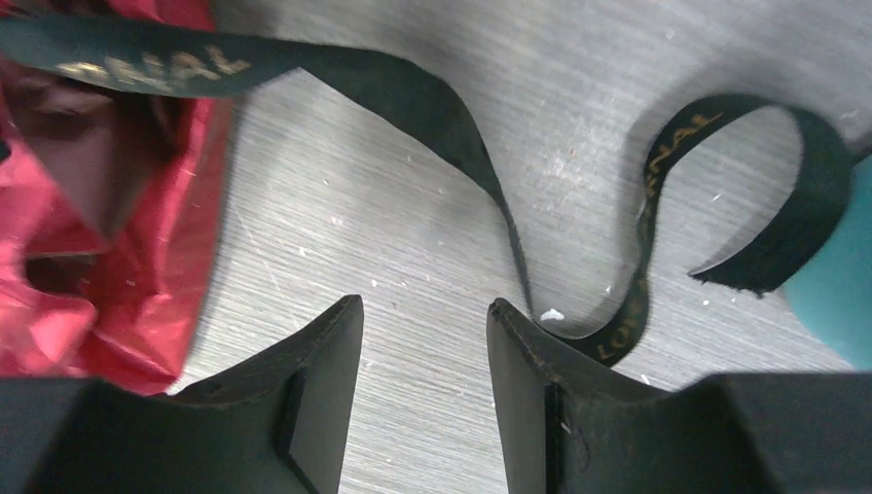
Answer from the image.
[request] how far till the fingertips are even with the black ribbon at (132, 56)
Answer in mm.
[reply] Looking down the gripper's axis, the fingertips are behind the black ribbon at (132, 56) by 14 millimetres.
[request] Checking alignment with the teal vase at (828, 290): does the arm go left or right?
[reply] To grasp the teal vase at (828, 290), the jaws have to slide right.
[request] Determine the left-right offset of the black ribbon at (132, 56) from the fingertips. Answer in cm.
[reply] The side-to-side move that centers the gripper on the black ribbon at (132, 56) is 6 centimetres to the left.
